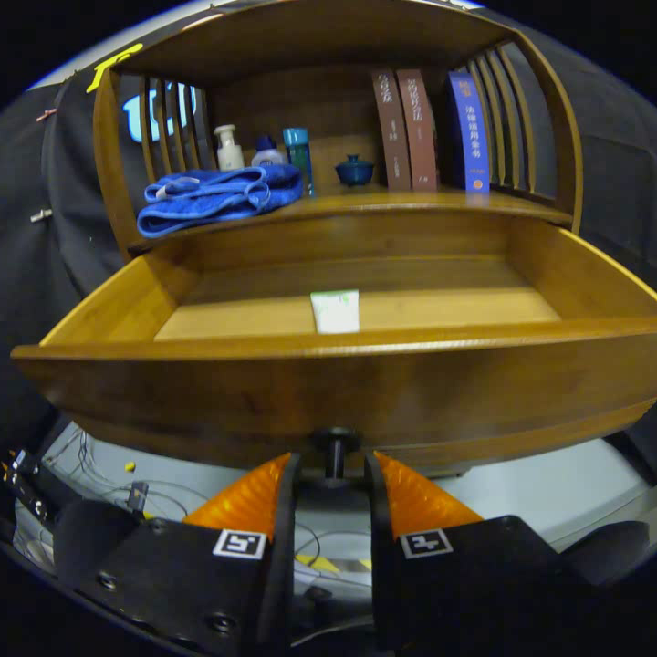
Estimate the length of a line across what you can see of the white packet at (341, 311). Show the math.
Real size ≈ 4.6 cm
Opposite edges: (314, 313), (358, 311)
Apparent size = sqrt((358 - 314)^2 + (313 - 311)^2) = 44 px
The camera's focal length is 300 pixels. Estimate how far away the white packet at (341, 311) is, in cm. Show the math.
Depth = focal length * real size / apparent size = 300 * 4.6 / 44 = 31.4 cm
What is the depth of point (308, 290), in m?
0.356
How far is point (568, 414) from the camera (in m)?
0.130
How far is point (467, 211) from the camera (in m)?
0.244
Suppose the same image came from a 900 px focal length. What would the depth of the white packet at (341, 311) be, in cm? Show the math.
Depth = focal length * real size / apparent size = 900 * 4.6 / 44 = 94.1 cm
